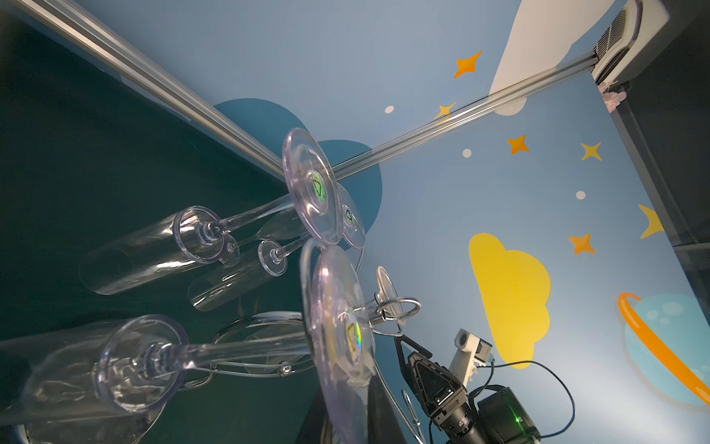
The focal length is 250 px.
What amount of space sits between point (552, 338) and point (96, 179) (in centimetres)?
99.1

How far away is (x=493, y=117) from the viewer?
2.415ft

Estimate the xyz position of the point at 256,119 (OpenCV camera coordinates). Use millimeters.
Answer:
(-213, -274, 568)

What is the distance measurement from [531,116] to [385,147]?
415 mm

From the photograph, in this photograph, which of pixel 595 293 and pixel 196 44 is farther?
pixel 595 293

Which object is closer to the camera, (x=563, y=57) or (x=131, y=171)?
(x=131, y=171)

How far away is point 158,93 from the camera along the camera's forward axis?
40.0 cm

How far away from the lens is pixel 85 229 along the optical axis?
315mm

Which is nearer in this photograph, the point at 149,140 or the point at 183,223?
the point at 183,223

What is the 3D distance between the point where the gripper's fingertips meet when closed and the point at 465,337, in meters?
0.38

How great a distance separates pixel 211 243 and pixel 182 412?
31.0 centimetres

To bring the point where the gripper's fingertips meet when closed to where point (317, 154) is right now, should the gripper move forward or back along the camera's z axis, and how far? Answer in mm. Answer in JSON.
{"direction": "forward", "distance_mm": 71}

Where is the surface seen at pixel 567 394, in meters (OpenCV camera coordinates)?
(0.563, 0.350, 0.638)

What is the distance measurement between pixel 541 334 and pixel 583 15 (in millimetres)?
692

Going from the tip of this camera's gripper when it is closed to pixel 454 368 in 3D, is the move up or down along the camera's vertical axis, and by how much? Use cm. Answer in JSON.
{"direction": "down", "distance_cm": 13.5}

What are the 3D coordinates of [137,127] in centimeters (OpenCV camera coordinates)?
(-35.5, -18.9, 41.7)

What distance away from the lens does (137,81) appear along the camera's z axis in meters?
0.38

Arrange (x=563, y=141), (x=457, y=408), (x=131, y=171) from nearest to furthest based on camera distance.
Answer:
(x=457, y=408), (x=131, y=171), (x=563, y=141)

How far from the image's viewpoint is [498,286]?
706 mm

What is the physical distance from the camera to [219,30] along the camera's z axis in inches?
14.94

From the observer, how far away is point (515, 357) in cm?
68.1

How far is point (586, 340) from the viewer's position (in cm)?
63.5

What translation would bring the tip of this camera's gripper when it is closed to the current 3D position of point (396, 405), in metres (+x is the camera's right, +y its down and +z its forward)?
(0.148, 0.400, 0.673)

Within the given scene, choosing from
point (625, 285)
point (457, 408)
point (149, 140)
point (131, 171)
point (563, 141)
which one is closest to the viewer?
point (457, 408)

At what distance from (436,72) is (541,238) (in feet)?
1.61

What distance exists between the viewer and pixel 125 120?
40.0cm

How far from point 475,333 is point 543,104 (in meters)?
0.64
